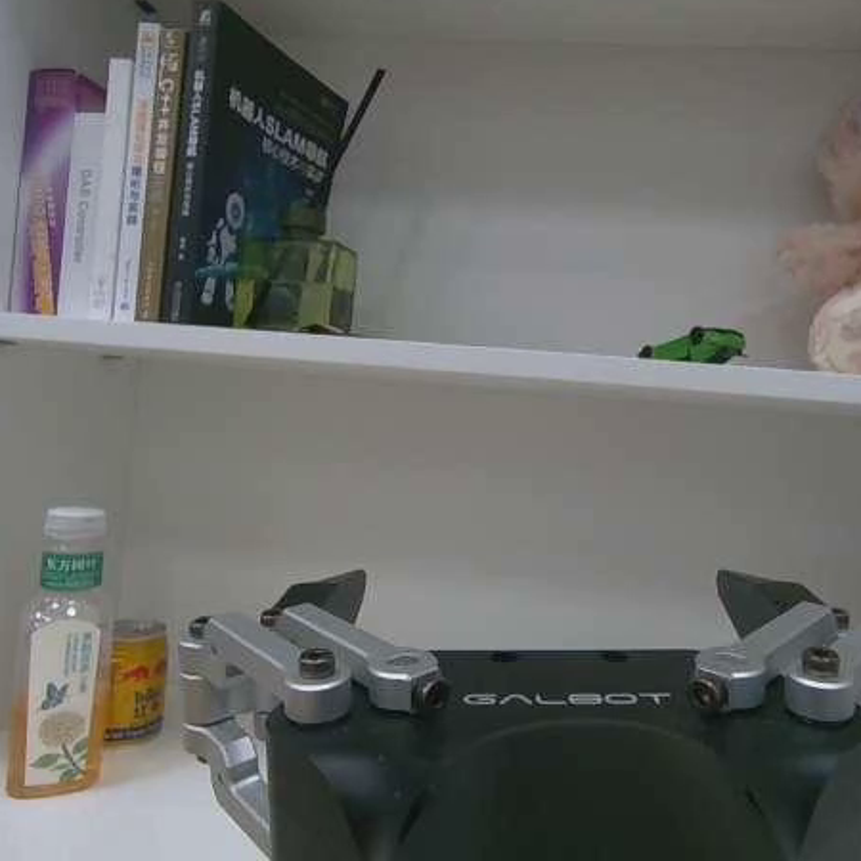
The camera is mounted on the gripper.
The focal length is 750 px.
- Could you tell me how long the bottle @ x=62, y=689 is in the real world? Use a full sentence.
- The true length of the bottle @ x=62, y=689, not its pixel size, is 207mm.
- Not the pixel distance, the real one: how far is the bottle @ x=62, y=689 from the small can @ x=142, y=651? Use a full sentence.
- A string stretched from the bottle @ x=62, y=689 to the small can @ x=142, y=651 would measure 90mm.
